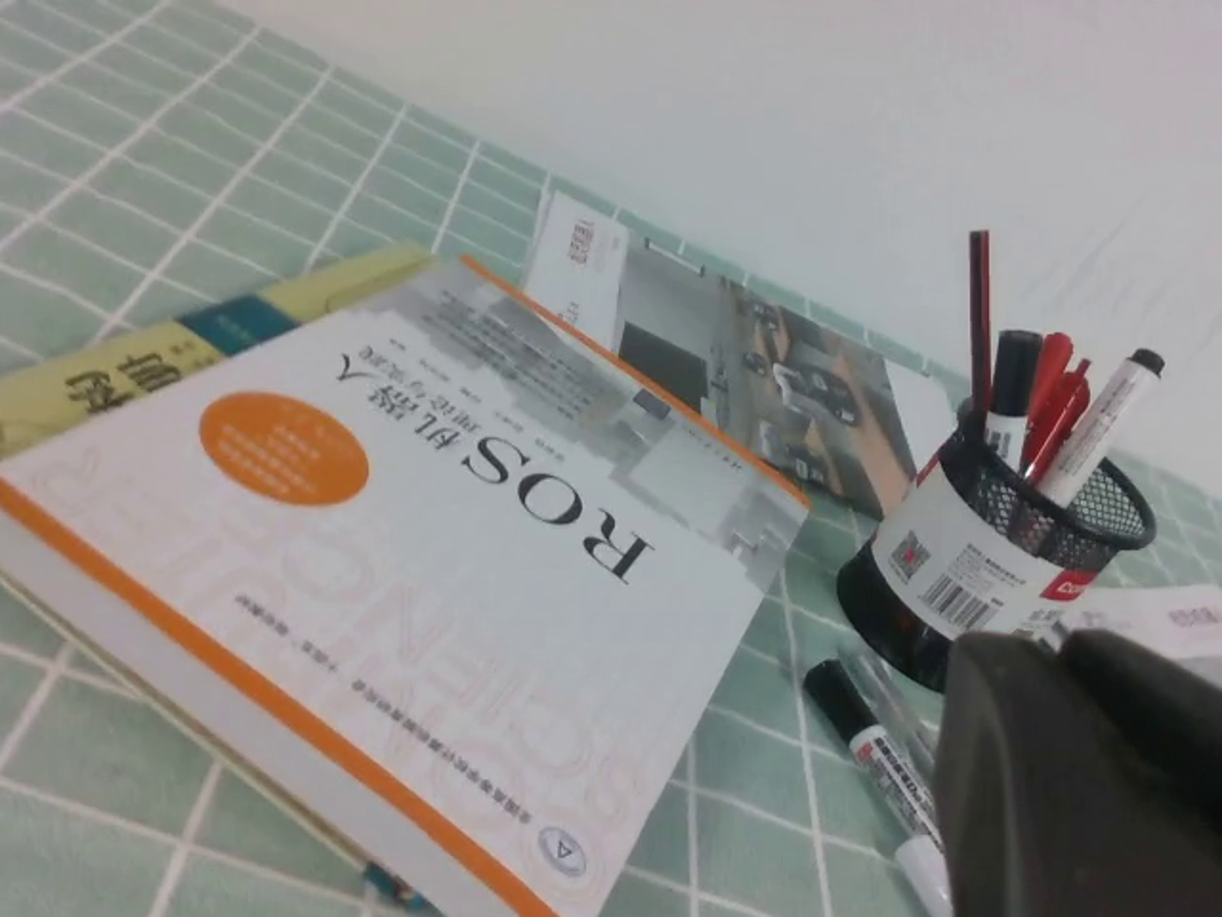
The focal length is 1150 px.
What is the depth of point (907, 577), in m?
0.488
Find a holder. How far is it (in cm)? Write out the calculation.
Pixel: (978, 553)
Opposite edges: (923, 470), (1050, 624)
Size in the image = √((1050 - 923)² + (624 - 470)²) = 200 px
Physical size ≈ 8.0 cm
Distance from the camera = focal length · physical size / size in the image = 1150 · 8.0 / 200 = 46.0 cm
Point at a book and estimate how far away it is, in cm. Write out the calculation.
Pixel: (388, 545)
Opposite edges: (182, 381), (683, 744)
Size in the image = √((683 - 182)² + (744 - 381)²) = 619 px
Physical size ≈ 19.0 cm
Distance from the camera = focal length · physical size / size in the image = 1150 · 19.0 / 619 = 35.3 cm
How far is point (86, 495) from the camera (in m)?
0.307
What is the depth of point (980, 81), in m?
0.714
